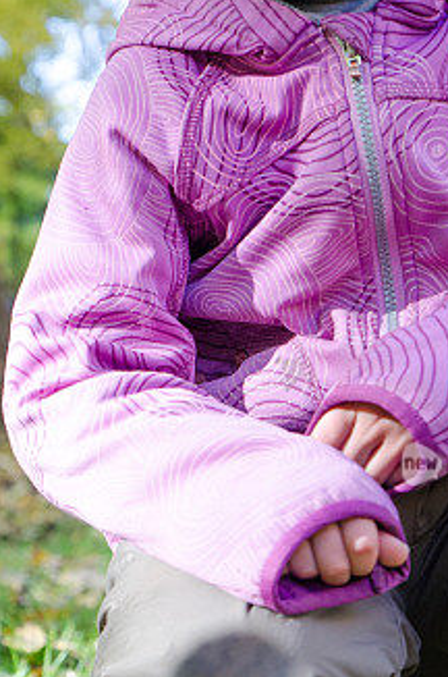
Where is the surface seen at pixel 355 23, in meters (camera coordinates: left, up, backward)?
(-0.23, 0.54, -2.80)

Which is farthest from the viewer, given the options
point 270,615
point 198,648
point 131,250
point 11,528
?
point 11,528

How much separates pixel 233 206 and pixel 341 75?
0.29 meters

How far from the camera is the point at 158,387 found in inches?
101

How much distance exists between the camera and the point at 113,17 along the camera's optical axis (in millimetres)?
16830

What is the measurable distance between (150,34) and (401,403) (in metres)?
0.85

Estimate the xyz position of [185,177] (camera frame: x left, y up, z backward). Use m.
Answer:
(0.07, 0.28, -2.79)

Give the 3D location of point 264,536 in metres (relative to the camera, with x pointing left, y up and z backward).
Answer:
(-0.06, -0.28, -2.24)

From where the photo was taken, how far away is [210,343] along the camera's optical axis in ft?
9.53

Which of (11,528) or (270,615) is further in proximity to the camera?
(11,528)

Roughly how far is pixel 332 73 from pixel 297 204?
235mm

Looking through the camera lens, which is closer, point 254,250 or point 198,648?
point 198,648

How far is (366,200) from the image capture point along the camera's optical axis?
2.75 meters

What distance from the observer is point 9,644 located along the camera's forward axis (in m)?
4.14

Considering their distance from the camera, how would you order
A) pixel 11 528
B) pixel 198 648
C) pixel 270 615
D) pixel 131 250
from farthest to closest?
pixel 11 528
pixel 131 250
pixel 270 615
pixel 198 648

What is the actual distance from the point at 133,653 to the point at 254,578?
25 cm

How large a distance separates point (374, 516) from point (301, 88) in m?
0.86

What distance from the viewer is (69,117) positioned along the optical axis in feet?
73.2

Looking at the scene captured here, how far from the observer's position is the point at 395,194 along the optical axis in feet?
9.01

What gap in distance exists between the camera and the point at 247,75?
9.32ft

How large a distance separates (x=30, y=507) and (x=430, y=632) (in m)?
5.26

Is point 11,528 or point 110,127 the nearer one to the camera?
point 110,127

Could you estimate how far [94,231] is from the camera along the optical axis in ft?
9.00
